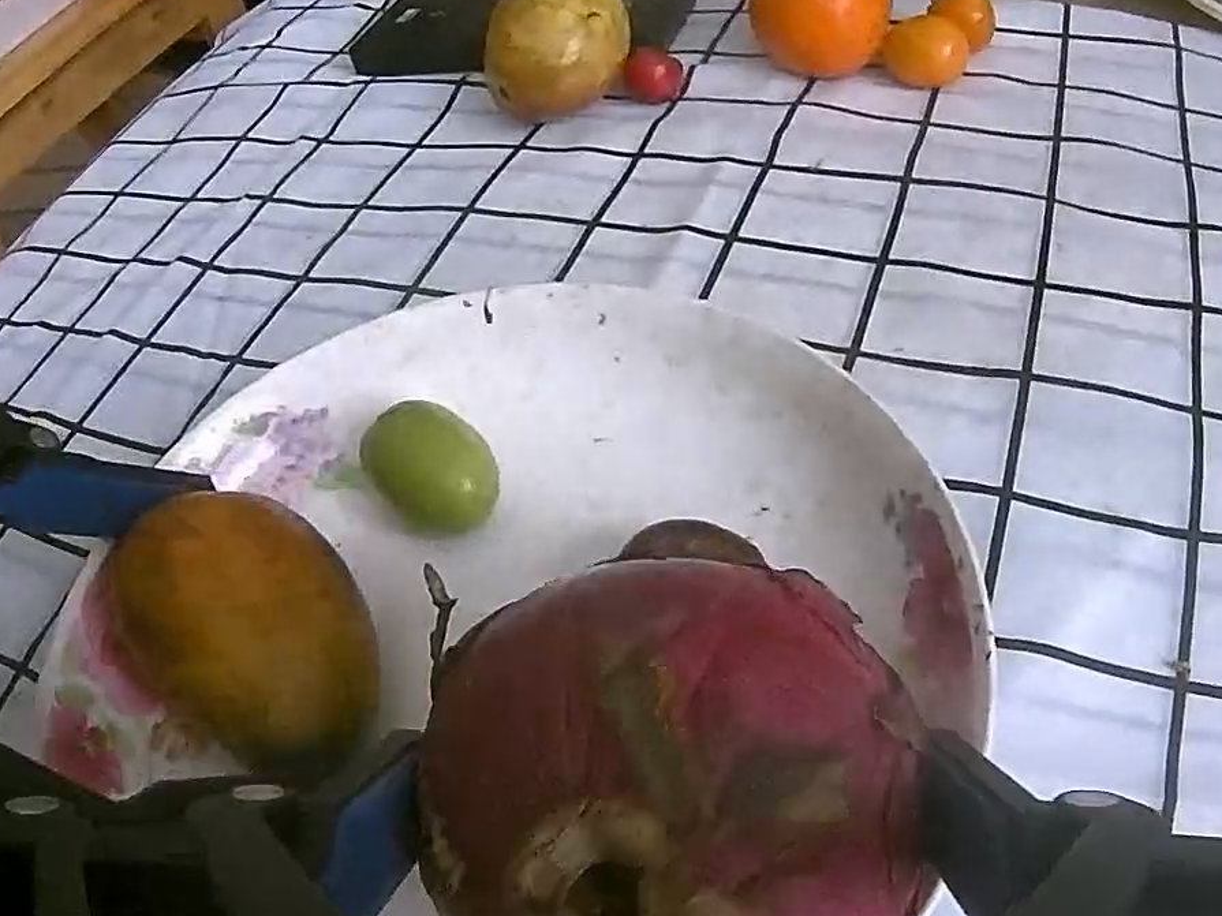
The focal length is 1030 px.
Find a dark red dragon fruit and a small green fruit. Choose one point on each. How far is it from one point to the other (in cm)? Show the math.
Dark red dragon fruit: pixel (669, 761), depth ≈ 10.7 cm
Small green fruit: pixel (426, 459), depth ≈ 22.7 cm
Gap in the image plane ≈ 6.7 cm
Depth gap = 22.7 - 10.7 = 12.0 cm
Distance = √(gap in the image plane² + depth gap²) = √(6.7² + 12.0²) = 13.7 cm
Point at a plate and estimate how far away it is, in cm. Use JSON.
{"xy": [623, 410], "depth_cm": 24.9}
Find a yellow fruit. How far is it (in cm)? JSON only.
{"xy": [236, 613], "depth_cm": 19.1}
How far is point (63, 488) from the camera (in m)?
0.192
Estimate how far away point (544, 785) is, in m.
0.108
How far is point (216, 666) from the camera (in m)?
0.185
